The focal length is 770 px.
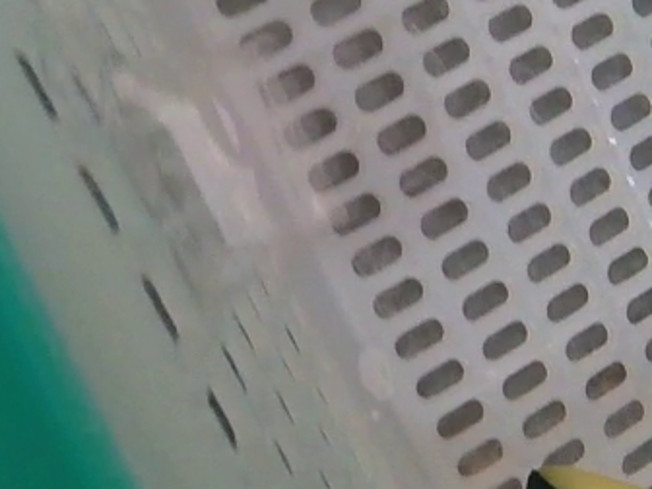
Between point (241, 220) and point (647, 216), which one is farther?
point (647, 216)

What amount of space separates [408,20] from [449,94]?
17mm

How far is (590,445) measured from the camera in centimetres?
16.5

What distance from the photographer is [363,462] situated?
0.151 metres

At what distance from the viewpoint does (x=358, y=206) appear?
0.492ft

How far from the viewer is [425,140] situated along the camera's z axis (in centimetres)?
15.3

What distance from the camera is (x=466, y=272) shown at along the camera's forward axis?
156mm

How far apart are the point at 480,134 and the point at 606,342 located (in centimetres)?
5.2

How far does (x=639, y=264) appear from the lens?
16.5 cm

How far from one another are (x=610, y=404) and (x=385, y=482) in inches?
2.02

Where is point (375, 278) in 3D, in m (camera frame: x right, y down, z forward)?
(0.010, 0.007, 0.151)

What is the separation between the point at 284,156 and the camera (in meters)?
0.146

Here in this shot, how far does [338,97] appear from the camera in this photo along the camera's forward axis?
0.485ft

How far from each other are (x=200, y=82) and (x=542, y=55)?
0.070m

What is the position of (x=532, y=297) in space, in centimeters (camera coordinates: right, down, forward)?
(4.2, 1.1, 16.0)

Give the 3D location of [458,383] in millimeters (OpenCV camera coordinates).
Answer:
(27, 28, 157)

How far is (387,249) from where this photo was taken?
15.2 centimetres

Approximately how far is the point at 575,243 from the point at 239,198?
2.78 inches
